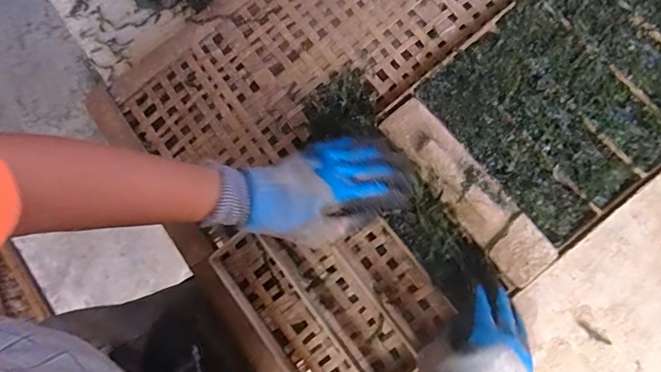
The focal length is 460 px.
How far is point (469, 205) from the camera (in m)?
0.457
